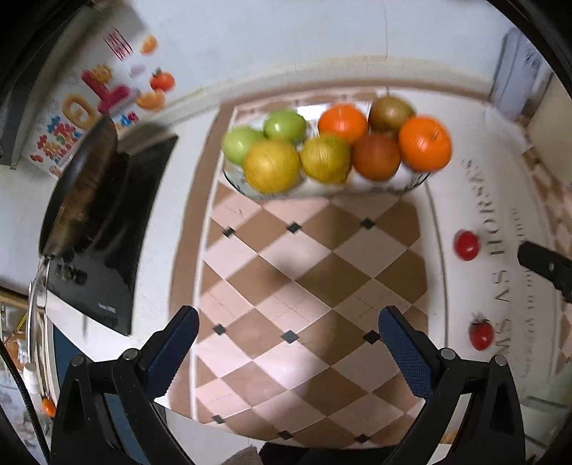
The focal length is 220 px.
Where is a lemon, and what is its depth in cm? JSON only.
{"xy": [271, 165], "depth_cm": 20.7}
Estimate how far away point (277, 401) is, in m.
0.195
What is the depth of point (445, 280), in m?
0.192
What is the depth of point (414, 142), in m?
0.175
